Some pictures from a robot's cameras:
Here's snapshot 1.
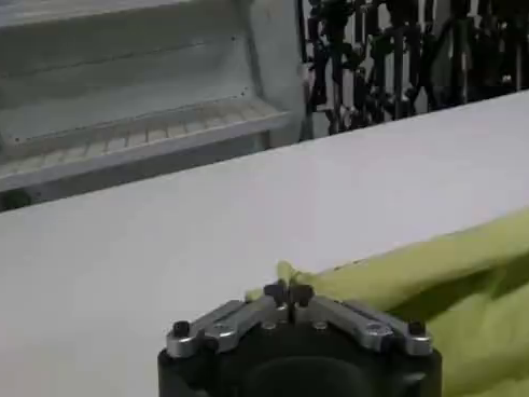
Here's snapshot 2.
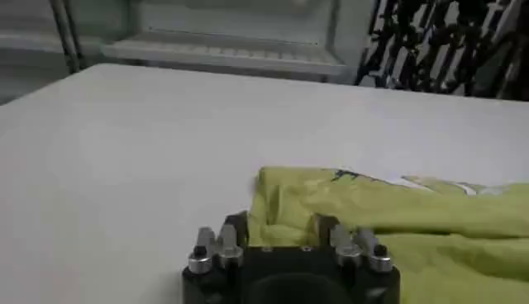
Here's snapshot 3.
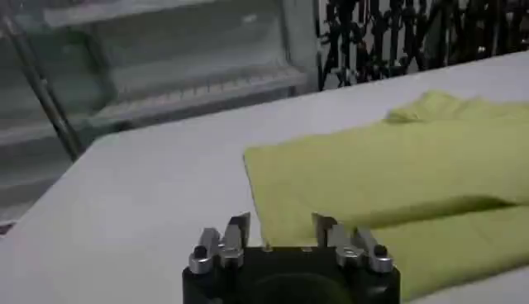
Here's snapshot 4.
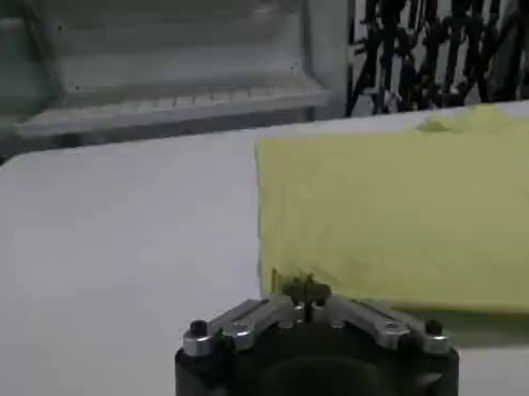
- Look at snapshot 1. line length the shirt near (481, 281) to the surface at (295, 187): 24.0 centimeters.
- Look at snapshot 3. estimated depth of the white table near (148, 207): 37.6 centimeters.
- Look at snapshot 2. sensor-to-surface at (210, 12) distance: 125.0 centimeters.
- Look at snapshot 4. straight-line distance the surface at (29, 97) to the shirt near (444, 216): 126.5 centimeters.
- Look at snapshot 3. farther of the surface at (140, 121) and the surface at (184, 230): The surface at (140, 121).
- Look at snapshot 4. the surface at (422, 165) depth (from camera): 44.6 centimeters.
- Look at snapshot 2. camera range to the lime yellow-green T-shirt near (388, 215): 23.8 centimeters.
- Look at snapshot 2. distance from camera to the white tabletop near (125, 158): 29.0 centimeters.
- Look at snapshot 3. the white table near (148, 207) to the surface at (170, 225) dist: 6.3 centimeters.
